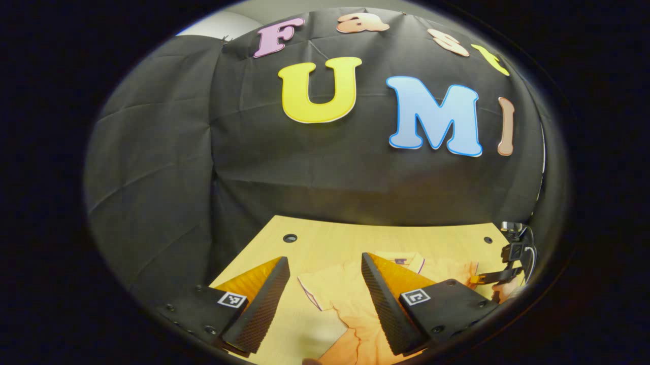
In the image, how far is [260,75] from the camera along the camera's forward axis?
575 mm

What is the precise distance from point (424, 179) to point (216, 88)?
1234 mm

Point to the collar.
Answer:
(406, 261)

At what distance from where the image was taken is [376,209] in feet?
2.15

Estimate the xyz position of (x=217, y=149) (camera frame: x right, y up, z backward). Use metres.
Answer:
(-0.621, 0.237, -0.774)

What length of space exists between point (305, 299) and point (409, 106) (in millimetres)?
789

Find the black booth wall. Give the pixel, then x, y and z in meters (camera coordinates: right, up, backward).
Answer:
(304, 172), at (-0.083, 0.063, -0.681)

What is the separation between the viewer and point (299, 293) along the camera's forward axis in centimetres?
35.9

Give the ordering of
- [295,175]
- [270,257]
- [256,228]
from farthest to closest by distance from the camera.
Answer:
[256,228] → [295,175] → [270,257]

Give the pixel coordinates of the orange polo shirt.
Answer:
(355, 324)

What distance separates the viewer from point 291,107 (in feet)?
1.94

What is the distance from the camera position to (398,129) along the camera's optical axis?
0.52m

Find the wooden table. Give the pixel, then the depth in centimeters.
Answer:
[325,238], 62.4 centimeters

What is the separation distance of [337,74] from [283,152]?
44.7 cm

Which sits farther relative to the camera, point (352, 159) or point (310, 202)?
point (310, 202)

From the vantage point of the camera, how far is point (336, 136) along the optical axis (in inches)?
23.48

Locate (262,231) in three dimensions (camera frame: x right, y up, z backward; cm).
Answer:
(-28.1, -23.7, -66.8)

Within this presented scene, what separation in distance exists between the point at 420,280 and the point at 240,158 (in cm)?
86.4

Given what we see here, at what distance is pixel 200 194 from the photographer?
74.4 centimetres

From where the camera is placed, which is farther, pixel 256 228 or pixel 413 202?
pixel 256 228

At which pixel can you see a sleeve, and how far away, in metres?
(325, 291), 0.369 metres

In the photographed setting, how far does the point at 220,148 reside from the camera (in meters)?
0.77
